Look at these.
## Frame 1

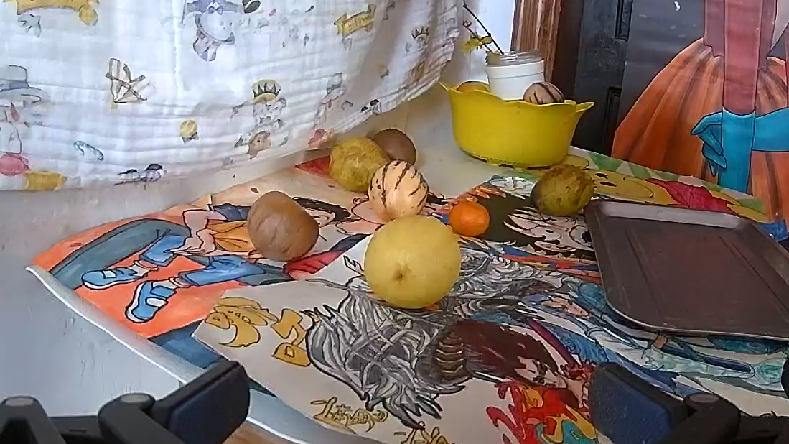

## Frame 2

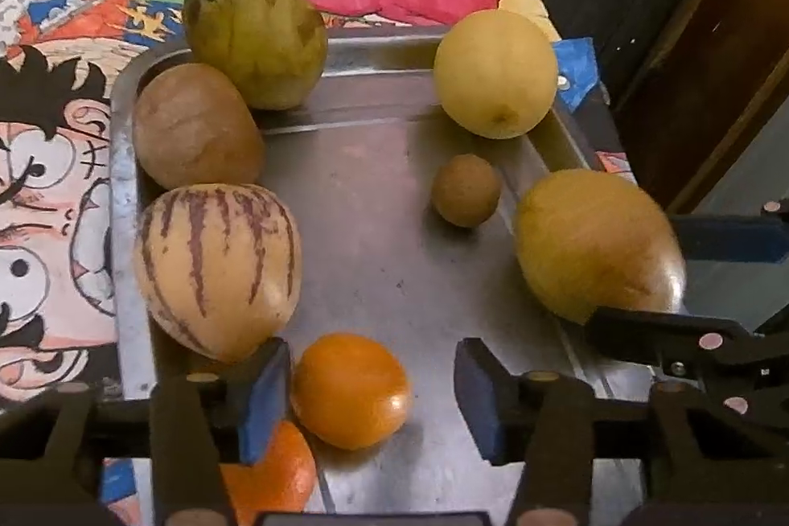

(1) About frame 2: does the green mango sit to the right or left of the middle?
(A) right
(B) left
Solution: (B)
